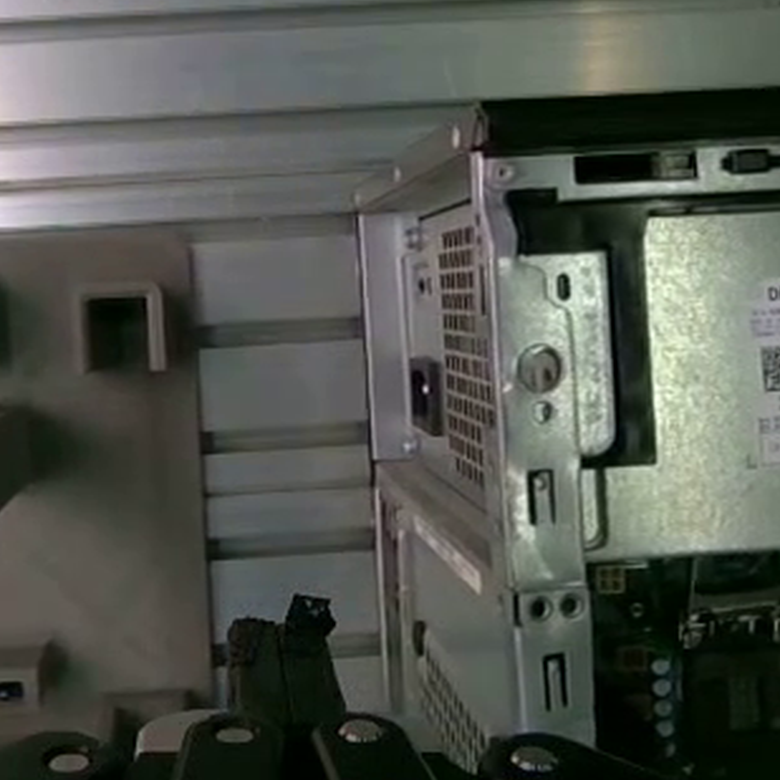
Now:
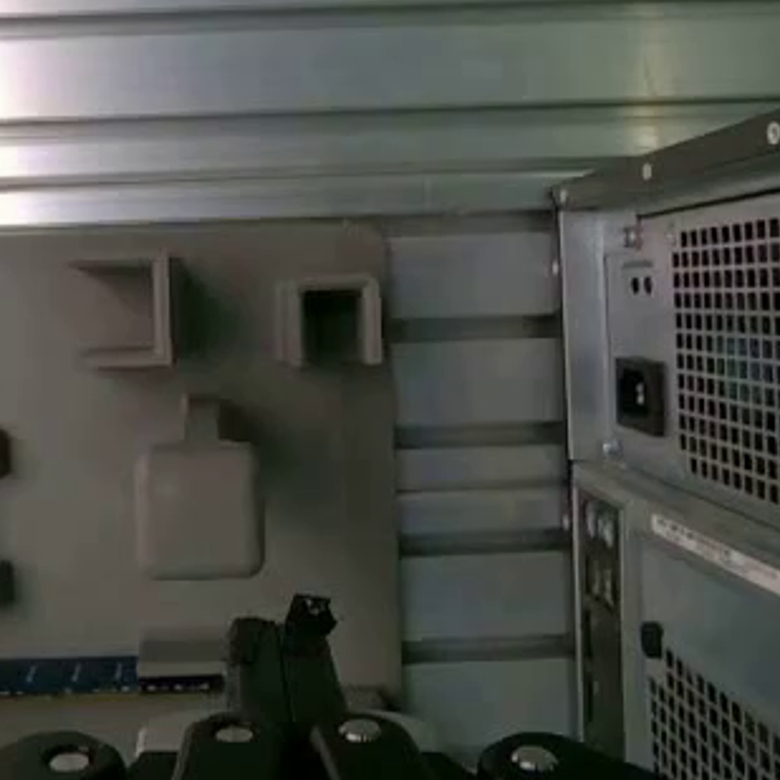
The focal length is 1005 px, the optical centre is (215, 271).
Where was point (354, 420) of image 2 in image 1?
[160, 425]
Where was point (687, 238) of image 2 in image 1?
[446, 239]
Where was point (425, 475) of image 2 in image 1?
[233, 479]
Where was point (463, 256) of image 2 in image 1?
[267, 260]
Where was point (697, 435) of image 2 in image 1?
[459, 434]
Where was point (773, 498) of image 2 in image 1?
hidden
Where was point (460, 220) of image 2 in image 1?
[264, 225]
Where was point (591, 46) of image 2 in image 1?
[392, 50]
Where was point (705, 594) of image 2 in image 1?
[444, 592]
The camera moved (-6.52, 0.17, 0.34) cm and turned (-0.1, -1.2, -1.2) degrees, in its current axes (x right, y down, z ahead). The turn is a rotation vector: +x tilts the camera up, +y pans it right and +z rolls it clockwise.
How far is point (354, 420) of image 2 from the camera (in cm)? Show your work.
Match in image 1: (160, 425)
Lens distortion: small
Corrected for the turn = (160, 425) rotated by (0.1, 1.2, 1.2) degrees = (178, 422)
Disparity in x = 178 − 354 = -176 px
Pixels from centre = 178 − 215 = -37 px
Depth = (focal length × move right − pixels from centre × move ahead) ÷ disparity = (1005 × (-6.52) − (-37) × 0.34) ÷ (-176) = (-6552.6 − (-12.58)) ÷ (-176) = -6540.02 ÷ (-176) = 37.2 cm
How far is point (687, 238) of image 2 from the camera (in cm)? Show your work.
Match in image 1: (446, 239)
Lens distortion: small
Corrected for the turn = (446, 239) rotated by (0.1, 1.2, 1.2) degrees = (469, 242)
Disparity in x = 469 − 687 = -218 px
Pixels from centre = 469 − 215 = 254 px
Depth = (focal length × move right − pixels from centre × move ahead) ÷ disparity = (1005 × (-6.52) − 254 × 0.34) ÷ (-218) = (-6552.6 − 86.36) ÷ (-218) = -6638.96 ÷ (-218) = 30.5 cm
